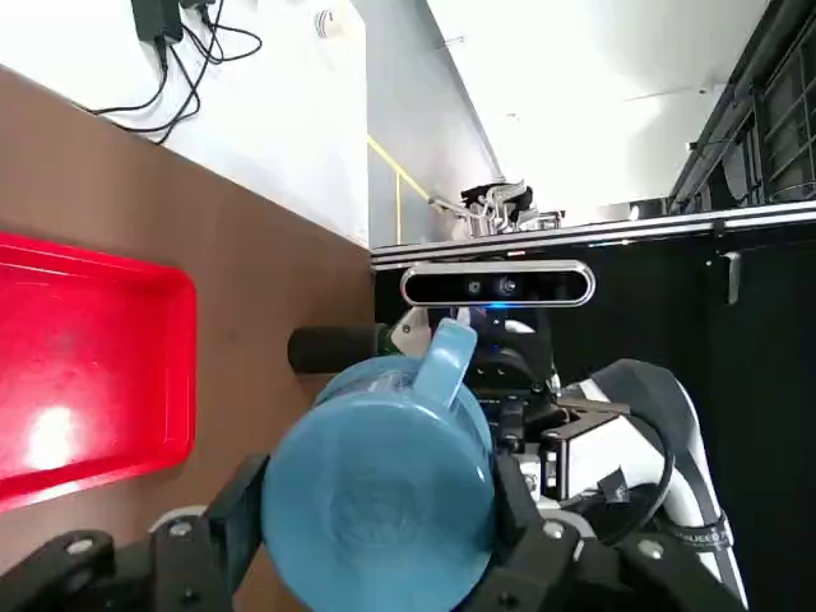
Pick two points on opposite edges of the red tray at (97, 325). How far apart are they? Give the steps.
Real size ≈ 26.0 cm
Edge pixels: (97, 253), (97, 483)
Size in the image = 483 − 253 = 230 px
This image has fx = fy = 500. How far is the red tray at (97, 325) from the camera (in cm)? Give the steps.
Distance from the camera = focal length × real size / size in the image = 500 × 26.0 / 230 = 56.5 cm
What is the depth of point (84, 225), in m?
0.581
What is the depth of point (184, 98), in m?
0.743
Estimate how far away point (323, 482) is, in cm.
12.7
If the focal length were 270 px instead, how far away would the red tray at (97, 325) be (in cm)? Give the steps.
Distance from the camera = focal length × real size / size in the image = 270 × 26.0 / 230 = 30.5 cm
